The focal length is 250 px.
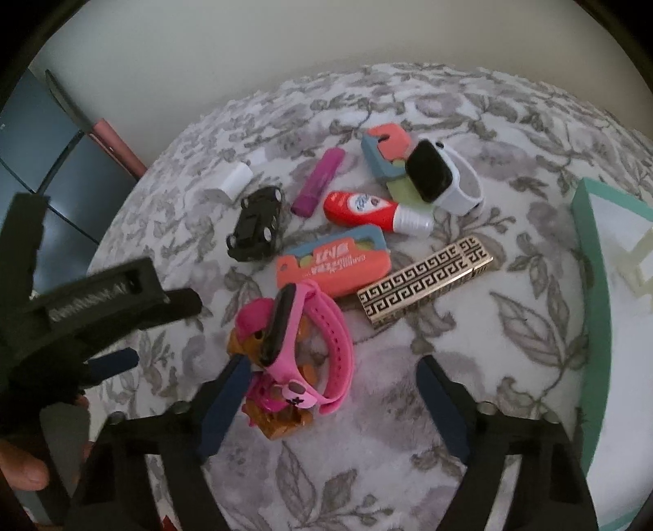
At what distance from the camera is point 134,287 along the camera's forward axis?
0.251ft

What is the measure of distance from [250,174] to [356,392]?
0.777ft

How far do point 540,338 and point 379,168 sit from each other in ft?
0.519

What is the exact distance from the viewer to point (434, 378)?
0.086m

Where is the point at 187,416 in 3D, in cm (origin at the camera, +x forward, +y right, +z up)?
(6.5, -4.7, -4.2)

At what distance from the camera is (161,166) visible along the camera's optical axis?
456mm

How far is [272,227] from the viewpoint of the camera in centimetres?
17.8

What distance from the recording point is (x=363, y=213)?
0.154m

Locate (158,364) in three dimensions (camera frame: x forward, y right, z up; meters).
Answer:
(0.188, -0.162, -0.072)

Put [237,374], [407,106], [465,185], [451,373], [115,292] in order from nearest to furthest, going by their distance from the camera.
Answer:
1. [115,292]
2. [237,374]
3. [451,373]
4. [465,185]
5. [407,106]

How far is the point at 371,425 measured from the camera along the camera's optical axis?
11.8 centimetres

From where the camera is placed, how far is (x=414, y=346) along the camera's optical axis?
129mm

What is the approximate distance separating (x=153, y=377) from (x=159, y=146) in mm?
1205

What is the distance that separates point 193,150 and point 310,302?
1.550 feet

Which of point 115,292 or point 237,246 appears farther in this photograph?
point 237,246

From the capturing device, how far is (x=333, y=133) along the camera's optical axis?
0.236m

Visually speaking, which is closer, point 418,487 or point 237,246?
point 418,487

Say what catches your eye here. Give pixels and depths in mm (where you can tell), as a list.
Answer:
- red case (335, 266): 142 mm
- pink watch (310, 347): 148 mm
- teal tray (592, 327)
